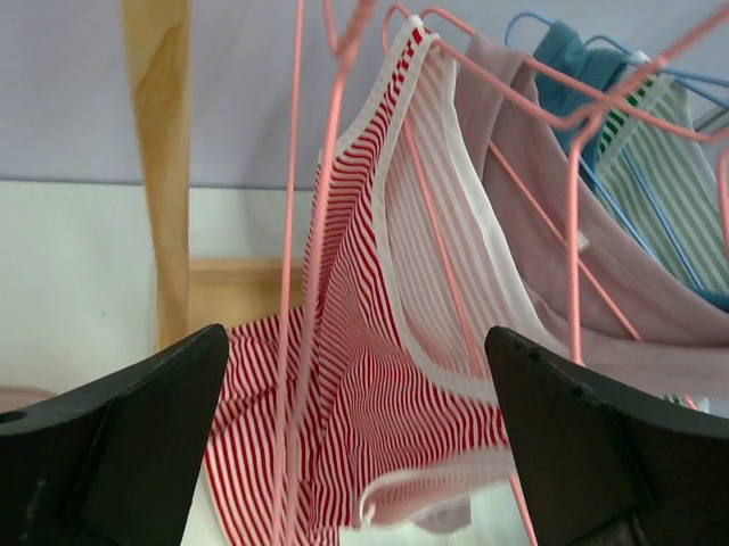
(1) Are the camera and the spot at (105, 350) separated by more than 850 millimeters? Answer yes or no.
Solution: no
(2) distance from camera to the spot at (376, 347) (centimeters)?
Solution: Approximately 40 centimeters.
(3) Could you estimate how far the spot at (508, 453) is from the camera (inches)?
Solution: Looks like 9 inches.
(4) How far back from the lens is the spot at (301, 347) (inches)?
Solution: The camera is 23 inches from the spot at (301, 347).
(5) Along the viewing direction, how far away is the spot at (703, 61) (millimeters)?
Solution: Roughly 603 millimeters from the viewpoint.
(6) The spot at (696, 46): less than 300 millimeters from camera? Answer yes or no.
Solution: no
